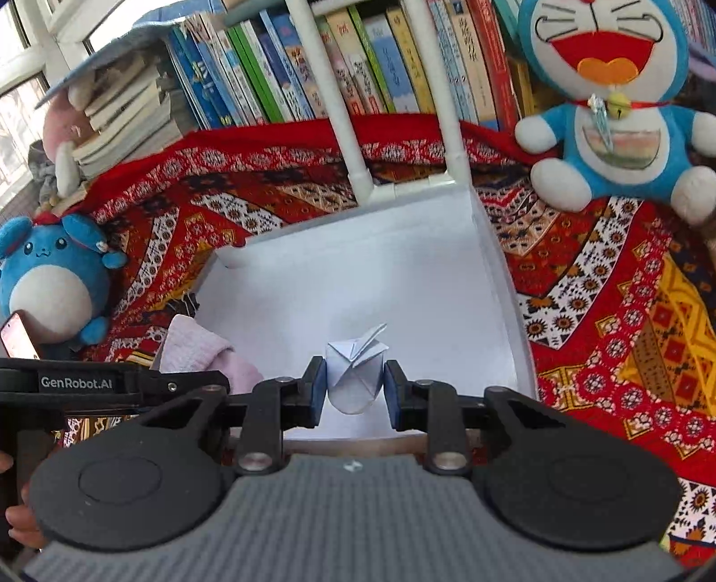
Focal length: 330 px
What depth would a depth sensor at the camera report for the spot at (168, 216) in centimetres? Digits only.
38.3

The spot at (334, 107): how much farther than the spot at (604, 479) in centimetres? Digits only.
26.7

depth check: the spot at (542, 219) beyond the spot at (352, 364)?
Yes.

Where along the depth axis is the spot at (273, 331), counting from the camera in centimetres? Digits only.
28.2

